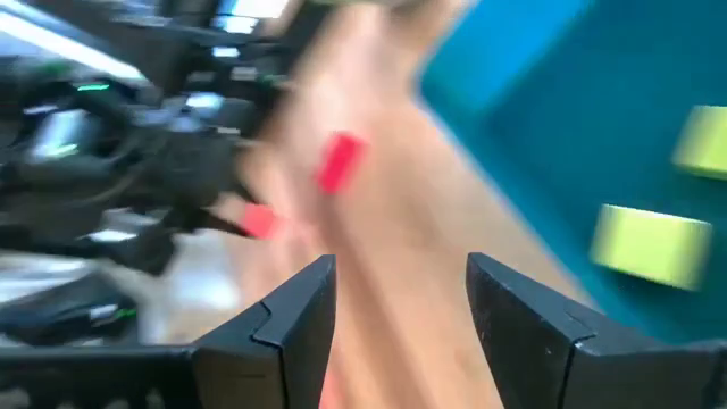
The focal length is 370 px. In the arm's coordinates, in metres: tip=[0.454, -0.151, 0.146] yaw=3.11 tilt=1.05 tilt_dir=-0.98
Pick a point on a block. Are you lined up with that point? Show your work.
Block: pixel (650, 244)
Going straight down, the gripper lands at: (575, 314)
Gap right in the picture ~ 0.045 m
Gap up in the picture ~ 0.022 m
Picture right, in the arm's axes = (cos(yaw), sin(yaw)) = (cos(3.11), sin(3.11)) = (-1.000, 0.032)
Picture up, in the arm's axes = (-sin(yaw), cos(yaw)) = (-0.032, -1.000)
Move = gap right * picture right + gap up * picture up = 0.045 * (-1.000, 0.032) + 0.022 * (-0.032, -1.000) = (-0.046, -0.021) m
Goal = tip + move = (0.454, -0.151) + (-0.046, -0.021) = (0.408, -0.172) m
Distance to move = sqrt((-0.046)**2 + (-0.021)**2) = 0.051 m
Lined up (within 0.02 m)? 0.051 >= 0.02, so no
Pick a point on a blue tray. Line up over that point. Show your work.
Blue tray: pixel (566, 81)
Going straight down, the gripper lands at: (575, 314)
Gap right in the picture ~ 0.028 m (as if seen from straight overhead; perspective puts the point's pixel left of the landing spot)
Gap up in the picture ~ 0.141 m
Picture right, in the arm's axes = (cos(yaw), sin(yaw)) = (cos(3.11), sin(3.11)) = (-1.000, 0.032)
Picture up, in the arm's axes = (-sin(yaw), cos(yaw)) = (-0.032, -1.000)
Move = gap right * picture right + gap up * picture up = 0.028 * (-1.000, 0.032) + 0.141 * (-0.032, -1.000) = (-0.033, -0.140) m
Goal = tip + move = (0.454, -0.151) + (-0.033, -0.140) = (0.421, -0.291) m
Distance to move = sqrt((-0.033)**2 + (-0.140)**2) = 0.144 m
Lined up before moving (within 0.02 m)? 0.144 >= 0.02, so no
